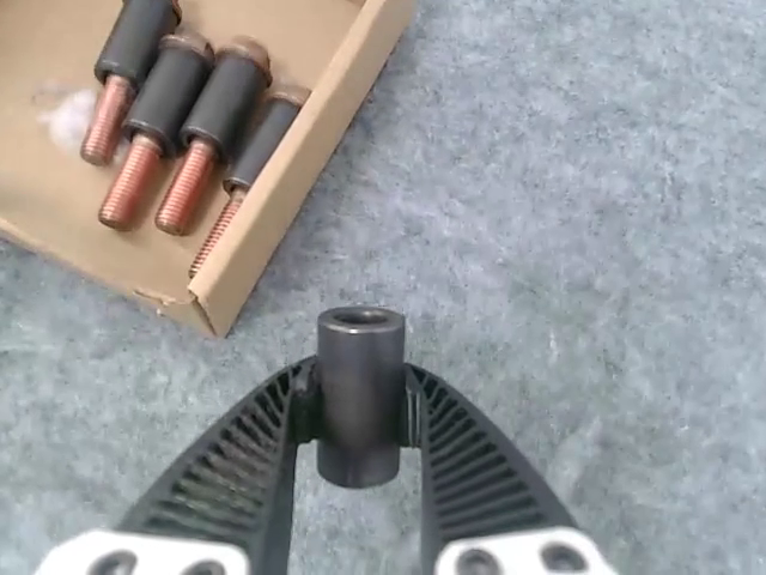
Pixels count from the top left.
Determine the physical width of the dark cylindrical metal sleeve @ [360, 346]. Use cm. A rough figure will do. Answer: 2 cm
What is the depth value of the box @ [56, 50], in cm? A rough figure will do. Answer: 21 cm
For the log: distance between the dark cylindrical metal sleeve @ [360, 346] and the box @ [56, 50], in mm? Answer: 189 mm
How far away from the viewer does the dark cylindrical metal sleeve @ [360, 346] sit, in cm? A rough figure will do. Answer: 12 cm
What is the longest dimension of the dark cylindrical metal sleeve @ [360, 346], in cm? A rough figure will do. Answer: 4 cm
